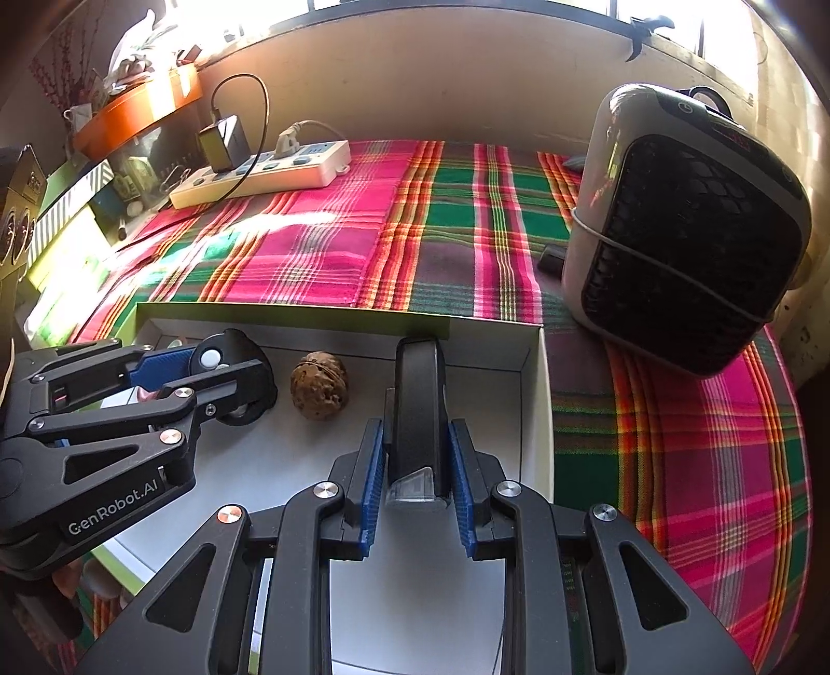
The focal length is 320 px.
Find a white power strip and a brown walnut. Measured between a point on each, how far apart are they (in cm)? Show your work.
White power strip: at (265, 174), depth ~ 26.8 cm
Brown walnut: at (318, 383), depth ~ 11.8 cm
Gap across the image ~ 22.4 cm
Depth gap = 26.8 - 11.8 = 15.0 cm
Total distance = sqrt(gap across the image**2 + depth gap**2) = sqrt(22.4**2 + 15.0**2) = 27.0 cm
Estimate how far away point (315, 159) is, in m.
0.264
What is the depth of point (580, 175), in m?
0.274
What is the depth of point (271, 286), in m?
0.193
